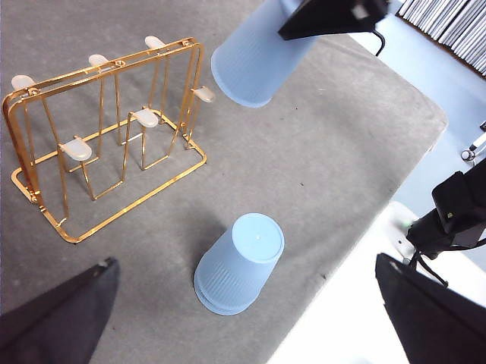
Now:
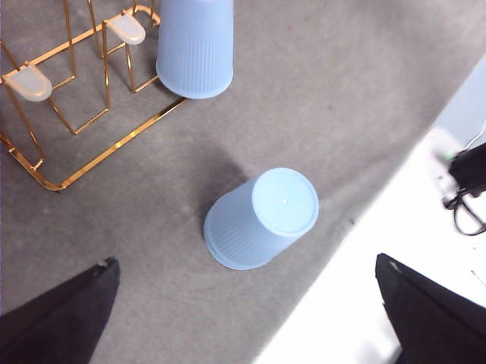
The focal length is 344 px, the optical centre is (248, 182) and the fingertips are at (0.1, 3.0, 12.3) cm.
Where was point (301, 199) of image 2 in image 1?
[270, 235]
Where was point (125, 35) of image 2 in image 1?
[144, 121]
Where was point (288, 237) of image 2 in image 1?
[263, 264]
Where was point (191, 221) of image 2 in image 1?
[184, 271]
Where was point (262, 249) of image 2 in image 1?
[243, 281]
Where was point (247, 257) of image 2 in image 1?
[230, 294]
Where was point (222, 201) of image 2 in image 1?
[209, 251]
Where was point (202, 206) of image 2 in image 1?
[193, 259]
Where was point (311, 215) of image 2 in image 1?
[279, 247]
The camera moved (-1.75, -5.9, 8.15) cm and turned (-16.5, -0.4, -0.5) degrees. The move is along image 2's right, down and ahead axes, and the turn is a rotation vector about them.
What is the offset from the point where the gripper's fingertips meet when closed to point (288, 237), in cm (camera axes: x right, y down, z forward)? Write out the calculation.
Same point in image 1: (263, 264)
Lens distortion: small
Without the rotation = (263, 264) rotated by (16.5, 0.4, 0.5) degrees = (265, 164)
Shift in y = 164 - 237 = -73 px
Pixels from centre = 164 - 182 = -18 px
Depth = (focal length × move down - pixels from centre × move ahead) / shift = (344 × (-5.9) - (-18) × 8.15) / (-73) = (-2029.6 - (-146.7)) / (-73) = -1882.9 / (-73) = 25.8 cm
Right of the camera = (x - centre x) × depth / focal length = (288 - 248) × 25.8 / 344 = 3.0 cm
Down from the camera = (y - centre y) × depth / focal length = (237 - 182) × 25.8 / 344 = 4.1 cm
From the fingertips = (right, down, depth) - fingertips = (3.0, 4.1, 25.8) - (0.1, 3.0, 12.3) = (2.9, 1.1, 13.5) cm
If I closed now, would that point be between the fingertips? no
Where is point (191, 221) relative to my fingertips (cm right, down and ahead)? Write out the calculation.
Same point in image 1: (184, 271)
Lens distortion: small
Without the rotation = (184, 271) rotated by (16.5, 0.4, 0.5) degrees = (188, 169)
Shift in y = 169 - 221 = -52 px
Pixels from centre = 169 - 182 = -13 px
Depth = (focal length × move down - pixels from centre × move ahead) / shift = (344 × (-5.9) - (-13) × 8.15) / (-52) = (-2029.6 - (-105.95)) / (-52) = -1923.65 / (-52) = 37.0 cm
Right of the camera = (x - centre x) × depth / focal length = (191 - 248) × 37.0 / 344 = -6.1 cm
Down from the camera = (y - centre y) × depth / focal length = (221 - 182) × 37.0 / 344 = 4.2 cm
From the fingertips = (right, down, depth) - fingertips = (-6.1, 4.2, 37.0) - (0.1, 3.0, 12.3) = (-6.2, 1.2, 24.7) cm
If I closed now, would that point be between the fingertips? no
